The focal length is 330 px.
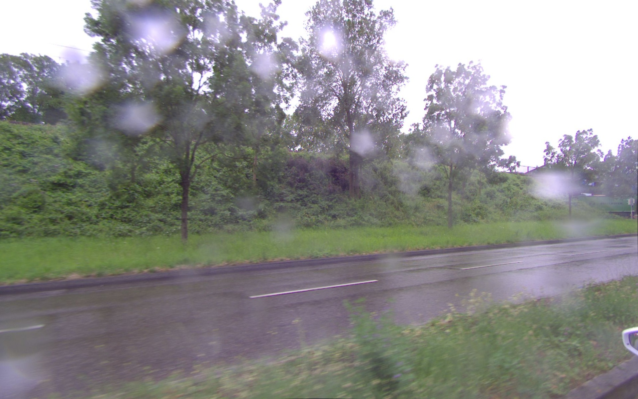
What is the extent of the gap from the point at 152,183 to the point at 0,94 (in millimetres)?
30420

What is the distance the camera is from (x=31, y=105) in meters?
37.0

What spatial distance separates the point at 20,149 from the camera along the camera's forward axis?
55.5ft

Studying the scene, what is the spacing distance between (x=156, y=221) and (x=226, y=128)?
7764 mm

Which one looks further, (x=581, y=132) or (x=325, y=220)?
(x=581, y=132)

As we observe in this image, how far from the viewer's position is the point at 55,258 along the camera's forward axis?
866 cm

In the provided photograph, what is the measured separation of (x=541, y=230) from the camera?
724 inches

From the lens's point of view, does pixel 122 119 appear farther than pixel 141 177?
No

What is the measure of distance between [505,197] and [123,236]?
31.0 metres

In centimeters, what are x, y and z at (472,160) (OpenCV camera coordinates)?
(895, -236, 1940)

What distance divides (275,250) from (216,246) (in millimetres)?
1914

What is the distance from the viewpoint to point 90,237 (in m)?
11.8

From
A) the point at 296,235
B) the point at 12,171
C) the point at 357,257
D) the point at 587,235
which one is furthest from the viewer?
the point at 587,235

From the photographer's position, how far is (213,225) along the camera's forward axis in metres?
15.8

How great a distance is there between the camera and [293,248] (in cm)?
1089

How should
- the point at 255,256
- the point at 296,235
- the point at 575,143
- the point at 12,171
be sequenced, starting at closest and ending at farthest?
the point at 255,256, the point at 296,235, the point at 12,171, the point at 575,143

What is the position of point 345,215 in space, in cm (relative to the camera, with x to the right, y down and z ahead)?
(146, 79, 2001)

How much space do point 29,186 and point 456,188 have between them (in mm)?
29891

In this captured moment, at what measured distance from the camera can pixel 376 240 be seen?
1282 centimetres

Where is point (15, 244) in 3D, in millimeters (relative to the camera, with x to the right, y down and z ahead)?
(-9237, 1234, 9878)

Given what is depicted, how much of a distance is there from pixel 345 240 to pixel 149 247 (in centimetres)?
694

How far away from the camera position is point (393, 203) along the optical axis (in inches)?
973
